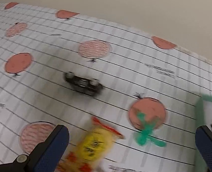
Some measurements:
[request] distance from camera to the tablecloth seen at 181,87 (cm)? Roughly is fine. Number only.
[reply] 28
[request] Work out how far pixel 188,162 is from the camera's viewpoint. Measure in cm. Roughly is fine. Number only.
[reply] 20
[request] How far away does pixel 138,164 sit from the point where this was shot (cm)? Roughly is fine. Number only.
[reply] 20
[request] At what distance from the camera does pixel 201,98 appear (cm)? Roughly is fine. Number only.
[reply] 24
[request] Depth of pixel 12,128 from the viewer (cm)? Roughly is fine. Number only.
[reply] 22
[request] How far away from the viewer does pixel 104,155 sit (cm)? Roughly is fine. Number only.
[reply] 21
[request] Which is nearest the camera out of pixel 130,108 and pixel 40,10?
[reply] pixel 130,108
